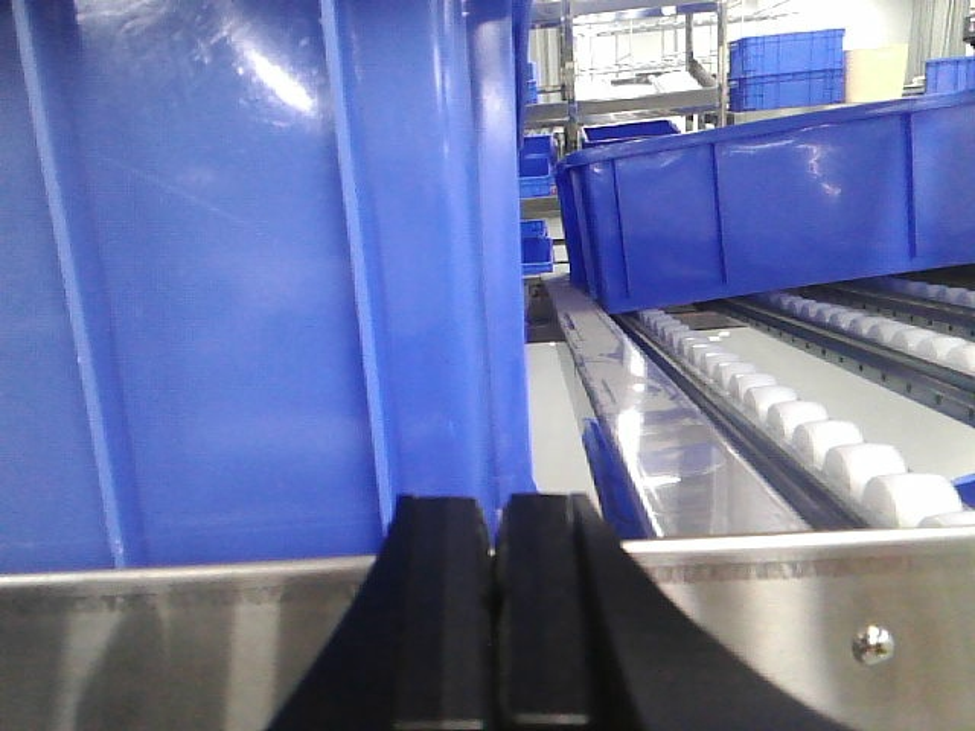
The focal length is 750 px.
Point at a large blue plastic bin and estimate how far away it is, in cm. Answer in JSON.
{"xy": [855, 191], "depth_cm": 72.6}
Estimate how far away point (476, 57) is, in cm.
18.5
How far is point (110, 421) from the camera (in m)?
0.173
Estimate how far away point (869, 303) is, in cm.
80.4
